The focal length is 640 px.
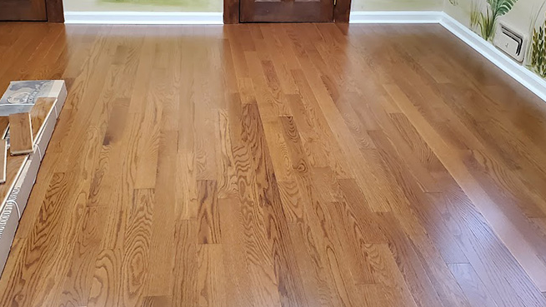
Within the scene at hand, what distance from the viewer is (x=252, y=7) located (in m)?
4.65

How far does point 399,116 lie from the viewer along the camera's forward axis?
3.20 meters

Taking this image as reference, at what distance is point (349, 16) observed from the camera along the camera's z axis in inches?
187

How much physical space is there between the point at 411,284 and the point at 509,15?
2393mm

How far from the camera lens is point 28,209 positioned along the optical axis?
7.61 ft

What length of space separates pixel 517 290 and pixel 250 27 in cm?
307

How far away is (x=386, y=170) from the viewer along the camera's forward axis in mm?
2685

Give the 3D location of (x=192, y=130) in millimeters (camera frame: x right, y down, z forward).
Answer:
(-378, -109, 2977)

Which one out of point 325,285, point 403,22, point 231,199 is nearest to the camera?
point 325,285

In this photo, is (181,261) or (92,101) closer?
(181,261)

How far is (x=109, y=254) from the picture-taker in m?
2.10

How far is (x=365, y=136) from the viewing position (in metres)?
2.98

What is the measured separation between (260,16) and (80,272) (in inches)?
120

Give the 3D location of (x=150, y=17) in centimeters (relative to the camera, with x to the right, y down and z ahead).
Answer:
(-89, -99, 459)

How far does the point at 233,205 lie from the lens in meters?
2.40

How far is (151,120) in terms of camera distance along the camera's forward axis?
3062 millimetres

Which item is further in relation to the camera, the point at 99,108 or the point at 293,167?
the point at 99,108

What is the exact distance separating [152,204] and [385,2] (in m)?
3.01

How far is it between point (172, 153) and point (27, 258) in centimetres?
86

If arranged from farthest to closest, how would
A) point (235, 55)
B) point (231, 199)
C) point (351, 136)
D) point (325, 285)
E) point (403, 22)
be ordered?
point (403, 22), point (235, 55), point (351, 136), point (231, 199), point (325, 285)

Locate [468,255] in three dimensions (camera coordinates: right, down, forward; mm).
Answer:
(656, 343, 2172)

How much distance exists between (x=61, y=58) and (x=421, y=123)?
2.17 metres

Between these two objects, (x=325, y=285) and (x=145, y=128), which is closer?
(x=325, y=285)
